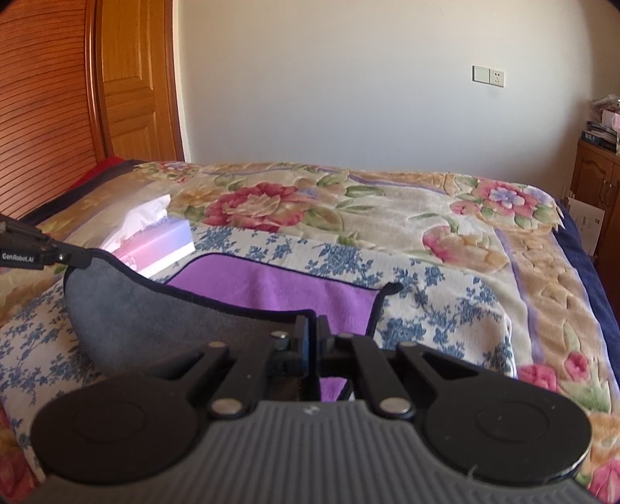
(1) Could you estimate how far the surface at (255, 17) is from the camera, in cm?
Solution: Roughly 120.4 centimeters.
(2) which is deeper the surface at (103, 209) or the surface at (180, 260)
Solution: The surface at (103, 209).
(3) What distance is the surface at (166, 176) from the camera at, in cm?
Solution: Looks like 84.7 centimeters.
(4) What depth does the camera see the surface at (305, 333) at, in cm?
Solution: 10.8 centimeters or so.
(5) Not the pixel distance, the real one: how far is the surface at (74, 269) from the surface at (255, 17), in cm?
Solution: Estimated: 170.3 centimeters.
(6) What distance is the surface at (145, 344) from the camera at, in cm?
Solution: 17.4 centimeters, roughly.
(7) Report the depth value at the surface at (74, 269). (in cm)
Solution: Estimated at 20.3 centimeters.
